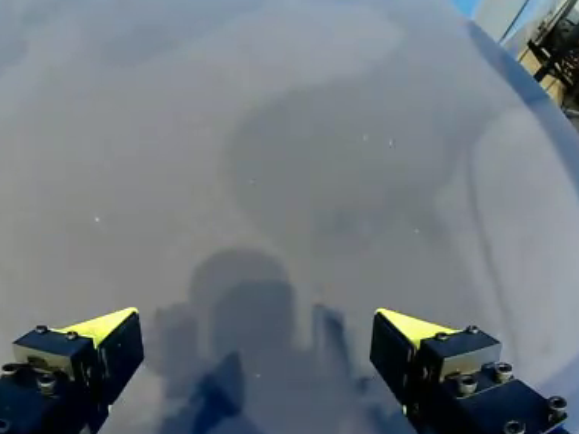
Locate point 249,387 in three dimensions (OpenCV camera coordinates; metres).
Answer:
(-0.024, 0.113, 0.192)

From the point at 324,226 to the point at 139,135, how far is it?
16.4 cm

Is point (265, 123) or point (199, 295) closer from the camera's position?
point (199, 295)

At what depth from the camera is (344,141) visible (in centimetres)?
25.2

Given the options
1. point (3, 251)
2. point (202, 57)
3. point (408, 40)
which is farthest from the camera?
point (408, 40)

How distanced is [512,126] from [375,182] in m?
0.195

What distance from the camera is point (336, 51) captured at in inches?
11.15

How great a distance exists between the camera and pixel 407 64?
288 millimetres

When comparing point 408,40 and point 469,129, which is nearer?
point 469,129

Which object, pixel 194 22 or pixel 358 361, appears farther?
pixel 194 22

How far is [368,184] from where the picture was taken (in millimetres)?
243

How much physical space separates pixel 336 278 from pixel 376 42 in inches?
9.55

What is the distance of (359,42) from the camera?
291 millimetres

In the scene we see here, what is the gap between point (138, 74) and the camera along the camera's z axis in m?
0.256

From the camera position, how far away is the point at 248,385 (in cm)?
19.2

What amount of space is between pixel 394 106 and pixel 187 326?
0.809ft

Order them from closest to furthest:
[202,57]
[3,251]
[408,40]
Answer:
[3,251] < [202,57] < [408,40]

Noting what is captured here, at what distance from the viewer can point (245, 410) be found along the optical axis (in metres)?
0.186

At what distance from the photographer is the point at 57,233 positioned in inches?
8.12

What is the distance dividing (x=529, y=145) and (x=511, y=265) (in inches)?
5.58

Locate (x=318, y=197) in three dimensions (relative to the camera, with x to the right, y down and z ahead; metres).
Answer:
(0.021, -0.014, 0.235)

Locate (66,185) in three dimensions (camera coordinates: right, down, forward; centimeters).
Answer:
(-18.2, -2.3, 21.8)

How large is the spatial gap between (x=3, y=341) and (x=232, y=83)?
303mm
